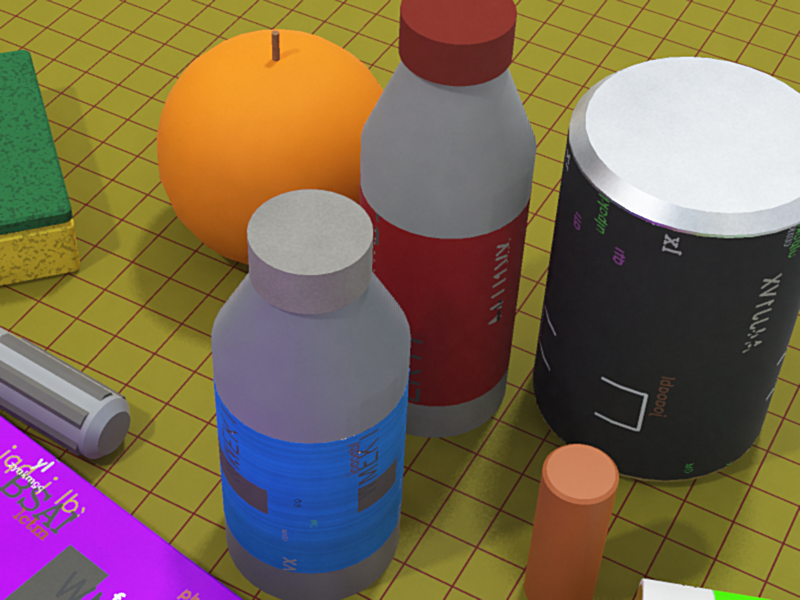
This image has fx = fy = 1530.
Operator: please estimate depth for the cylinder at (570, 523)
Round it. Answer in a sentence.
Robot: The cylinder at (570, 523) sits about 40 cm away.
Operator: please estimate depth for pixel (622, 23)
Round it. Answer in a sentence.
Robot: Pixel (622, 23) sits about 64 cm away.
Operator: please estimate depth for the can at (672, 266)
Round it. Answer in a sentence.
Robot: The can at (672, 266) sits about 40 cm away.
